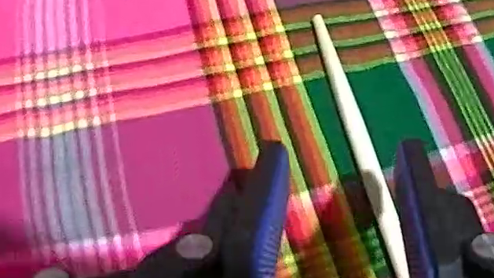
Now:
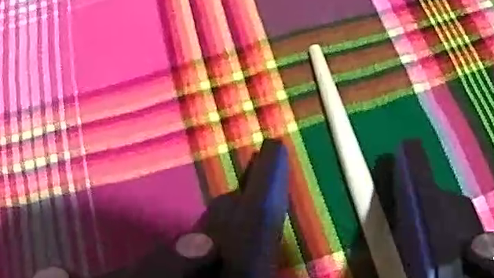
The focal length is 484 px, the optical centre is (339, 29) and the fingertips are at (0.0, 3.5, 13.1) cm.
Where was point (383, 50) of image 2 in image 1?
[371, 26]
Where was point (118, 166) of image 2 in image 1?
[141, 104]
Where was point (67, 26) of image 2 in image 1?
out of view
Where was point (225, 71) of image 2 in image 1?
[240, 31]
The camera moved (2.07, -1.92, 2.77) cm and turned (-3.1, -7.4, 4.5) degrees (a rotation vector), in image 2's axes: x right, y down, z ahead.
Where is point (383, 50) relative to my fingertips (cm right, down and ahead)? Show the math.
In image 1: (371, 26)
Lens distortion: small
With the camera's turn undone = (371, 26) rotated by (3.1, 7.4, -4.5) degrees = (433, -6)
Disparity in y = -6 - 50 = -56 px
Pixels from centre = -6 - 29 = -35 px
Depth = (focal length * move down - pixels from centre * move ahead) / disparity = (484 * (-1.92) - (-35) * 2.77) / (-56) = (-929.28 - (-96.95)) / (-56) = -832.33 / (-56) = 14.9 cm
Right of the camera = (x - centre x) * depth / focal length = (383 - 339) * 14.9 / 484 = 1.4 cm
Down from the camera = (y - centre y) * depth / focal length = (50 - 29) * 14.9 / 484 = 0.6 cm
Offset = (right, down, depth) - fingertips = (1.4, 0.6, 14.9) - (0.0, 3.5, 13.1) = (1.4, -2.9, 1.8) cm
Between the fingers? no
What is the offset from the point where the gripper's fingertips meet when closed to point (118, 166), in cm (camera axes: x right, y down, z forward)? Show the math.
In image 1: (141, 104)
Lens distortion: too large to triangulate
Depth ≈ 12.1 cm
Right of the camera ≈ -6.1 cm
Down from the camera ≈ 3.8 cm
Offset = (right, down, depth) - fingertips = (-6.1, 3.8, 12.1) - (0.0, 3.5, 13.1) = (-6.1, 0.3, -1.0) cm
Between the fingers? no
